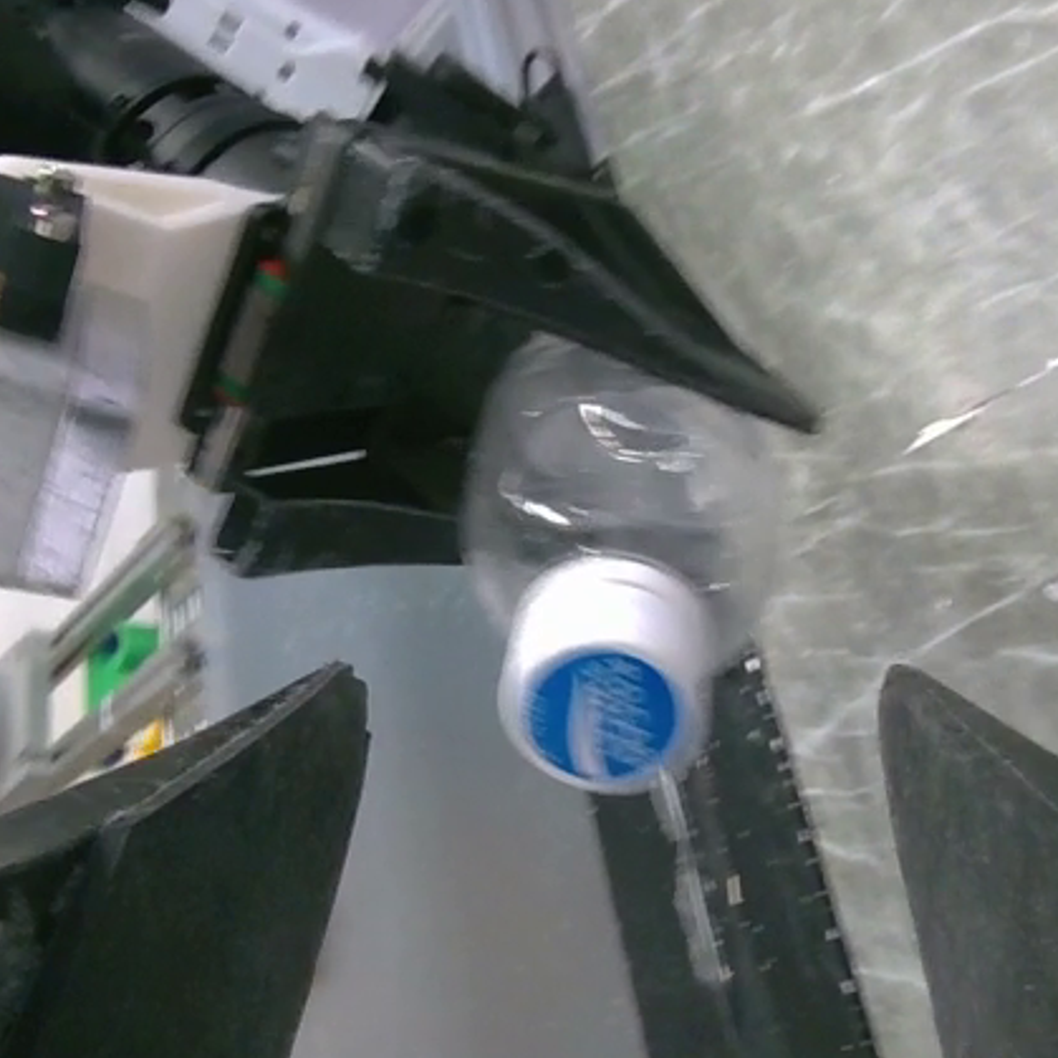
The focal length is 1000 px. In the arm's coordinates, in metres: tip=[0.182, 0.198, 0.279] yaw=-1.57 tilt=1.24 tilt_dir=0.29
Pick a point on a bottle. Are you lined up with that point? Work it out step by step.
Bottle: pixel (619, 518)
Where the gripper would land if it went straight down: (622, 686)
Offset right in the image ~ -0.011 m
Offset up in the image ~ 0.030 m
Image right, in the arm's axes = (cos(yaw), sin(yaw)) = (cos(-1.57), sin(-1.57)) = (0.001, -1.000)
Image up, in the arm's axes = (-sin(yaw), cos(yaw)) = (1.000, 0.001)
Move = offset right * image right + offset up * image up = -0.011 * (0.001, -1.000) + 0.030 * (1.000, 0.001) = (0.030, 0.011) m
Target = tip + move = (0.182, 0.198) + (0.030, 0.011) = (0.212, 0.209) m
Length of the move = sqrt(0.030**2 + 0.011**2) = 0.032 m
Lined up (within 0.02 m)? 0.032 >= 0.02, so no
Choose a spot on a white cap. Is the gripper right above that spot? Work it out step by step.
White cap: pixel (607, 662)
Where the gripper would land if it went straight down: (622, 686)
Offset right in the image ~ 0.003 m
Offset up in the image ~ 0.002 m
Image right, in the arm's axes = (cos(yaw), sin(yaw)) = (cos(-1.57), sin(-1.57)) = (0.001, -1.000)
Image up, in the arm's axes = (-sin(yaw), cos(yaw)) = (1.000, 0.001)
Move = offset right * image right + offset up * image up = 0.003 * (0.001, -1.000) + 0.002 * (1.000, 0.001) = (0.002, -0.003) m
Target = tip + move = (0.182, 0.198) + (0.002, -0.003) = (0.184, 0.195) m
Length of the move = sqrt(0.002**2 + (-0.003)**2) = 0.004 m
Lined up (within 0.02 m)? 0.004 < 0.02, so yes
